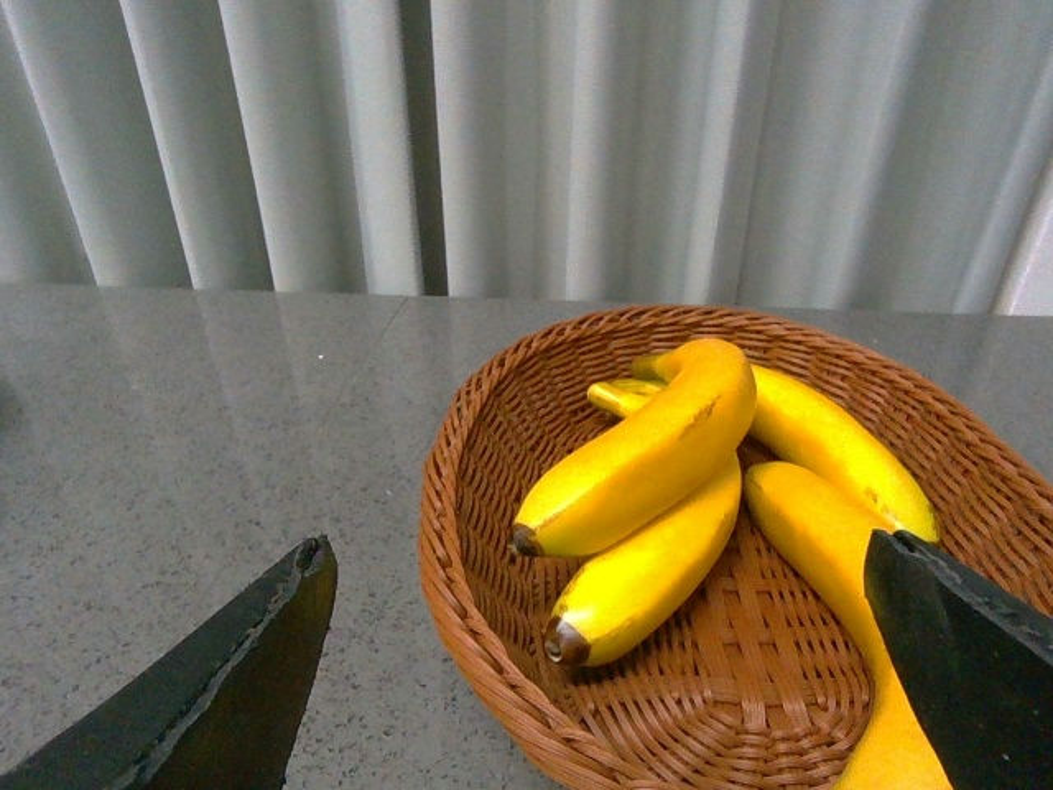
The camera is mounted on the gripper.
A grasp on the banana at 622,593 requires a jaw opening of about 34 mm.
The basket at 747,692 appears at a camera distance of 253 mm.
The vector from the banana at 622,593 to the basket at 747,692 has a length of 62 mm.
